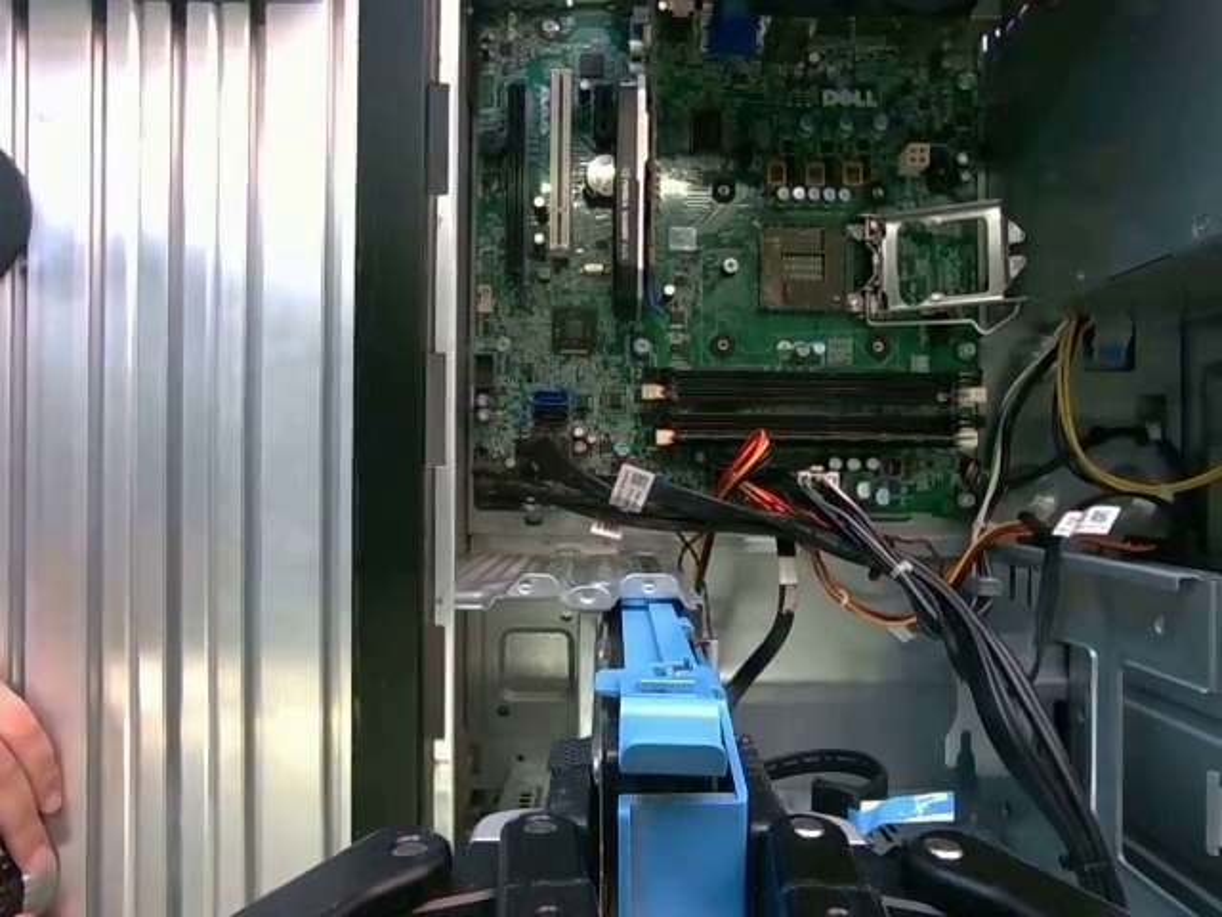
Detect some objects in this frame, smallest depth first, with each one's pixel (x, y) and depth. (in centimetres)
1. black cable bundle: [1012, 715]; 26.0 cm
2. black cable bundle: [1053, 547]; 29.3 cm
3. black cable bundle: [774, 640]; 32.1 cm
4. yellow wire: [1066, 346]; 34.8 cm
5. metal CPU socket bracket: [881, 300]; 36.1 cm
6. green computer motherboard: [671, 260]; 36.4 cm

